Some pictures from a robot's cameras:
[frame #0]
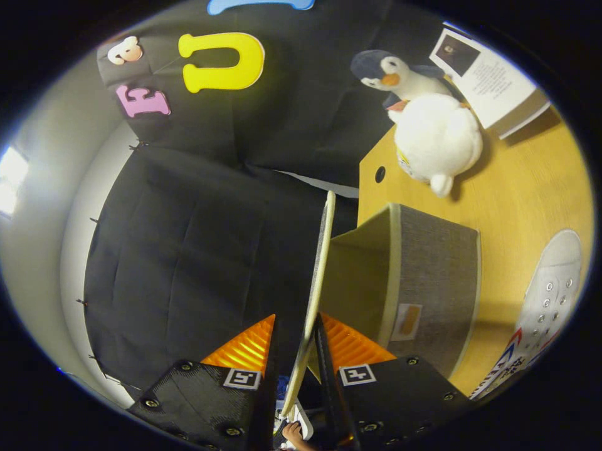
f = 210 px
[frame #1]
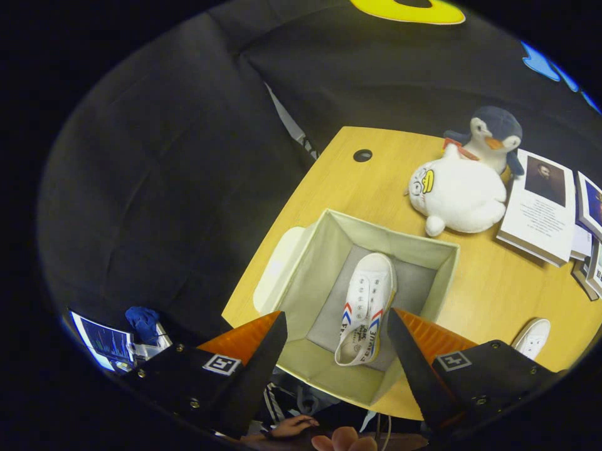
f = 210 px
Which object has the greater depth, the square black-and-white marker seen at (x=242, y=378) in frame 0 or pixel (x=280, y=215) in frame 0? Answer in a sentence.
Of the square black-and-white marker seen at (x=242, y=378) in frame 0 and pixel (x=280, y=215) in frame 0, the more remote from the camera is pixel (x=280, y=215) in frame 0.
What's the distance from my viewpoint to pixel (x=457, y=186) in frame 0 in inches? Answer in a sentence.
The camera sees pixel (x=457, y=186) in frame 0 at a depth of 11 inches.
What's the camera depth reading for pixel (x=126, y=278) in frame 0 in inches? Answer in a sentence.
Relative to the camera, pixel (x=126, y=278) in frame 0 sits at a depth of 34 inches.
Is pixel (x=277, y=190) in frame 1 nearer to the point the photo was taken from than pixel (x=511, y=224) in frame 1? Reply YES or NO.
NO.
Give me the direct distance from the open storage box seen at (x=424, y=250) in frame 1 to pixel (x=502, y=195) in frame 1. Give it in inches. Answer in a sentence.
Taking depth into account, the open storage box seen at (x=424, y=250) in frame 1 and pixel (x=502, y=195) in frame 1 are 8 inches apart.
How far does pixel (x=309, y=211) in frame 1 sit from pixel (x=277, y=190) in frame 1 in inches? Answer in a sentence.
Taking depth into account, pixel (x=277, y=190) in frame 1 and pixel (x=309, y=211) in frame 1 are 19 inches apart.
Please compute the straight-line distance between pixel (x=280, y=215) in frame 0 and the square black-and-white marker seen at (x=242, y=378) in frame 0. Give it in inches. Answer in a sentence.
A string stretched from pixel (x=280, y=215) in frame 0 to the square black-and-white marker seen at (x=242, y=378) in frame 0 would measure 39 inches.
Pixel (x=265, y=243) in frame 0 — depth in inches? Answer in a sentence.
Seen from the camera, pixel (x=265, y=243) in frame 0 lies at a depth of 40 inches.
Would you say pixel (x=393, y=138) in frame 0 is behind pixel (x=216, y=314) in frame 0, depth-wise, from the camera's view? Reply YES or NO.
NO.
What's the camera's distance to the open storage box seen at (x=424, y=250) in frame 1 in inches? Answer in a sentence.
The photo places the open storage box seen at (x=424, y=250) in frame 1 at a depth of 10 inches.
